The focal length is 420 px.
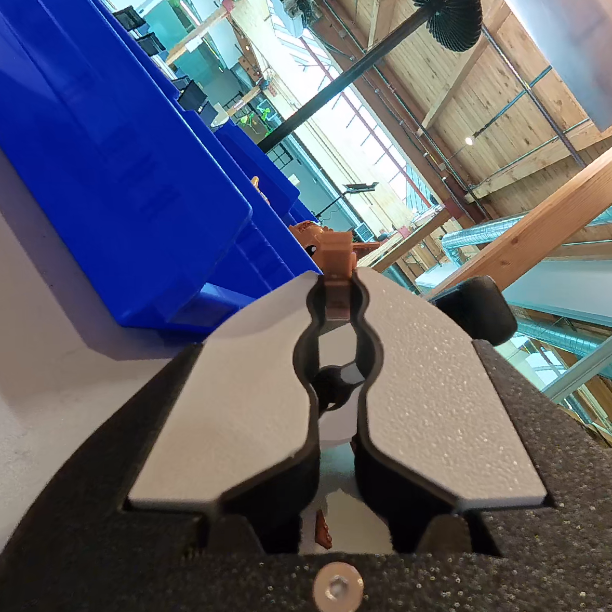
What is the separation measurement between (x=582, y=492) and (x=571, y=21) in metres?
2.574

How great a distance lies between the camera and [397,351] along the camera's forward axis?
0.091 meters

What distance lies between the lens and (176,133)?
238 mm

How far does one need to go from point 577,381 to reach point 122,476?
352.8 cm

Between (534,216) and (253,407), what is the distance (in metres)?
2.047

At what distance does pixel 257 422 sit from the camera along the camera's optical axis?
77 mm

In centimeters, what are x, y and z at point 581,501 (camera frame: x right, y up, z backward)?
(4.2, -2.9, -5.9)

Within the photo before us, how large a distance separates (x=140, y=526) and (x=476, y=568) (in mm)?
46

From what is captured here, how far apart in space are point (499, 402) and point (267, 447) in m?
0.044

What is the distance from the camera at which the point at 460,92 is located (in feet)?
15.850

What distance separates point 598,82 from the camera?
1.879 meters

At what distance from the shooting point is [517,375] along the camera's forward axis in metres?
0.082

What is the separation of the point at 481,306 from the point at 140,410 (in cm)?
21.5

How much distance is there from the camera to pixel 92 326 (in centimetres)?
22.9

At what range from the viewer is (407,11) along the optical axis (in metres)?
4.722

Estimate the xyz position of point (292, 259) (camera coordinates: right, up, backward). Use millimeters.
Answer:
(-10, 48, -433)

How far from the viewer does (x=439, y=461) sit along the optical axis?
6.7 centimetres

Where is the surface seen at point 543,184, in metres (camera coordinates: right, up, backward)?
(2.728, 1.386, -4.514)
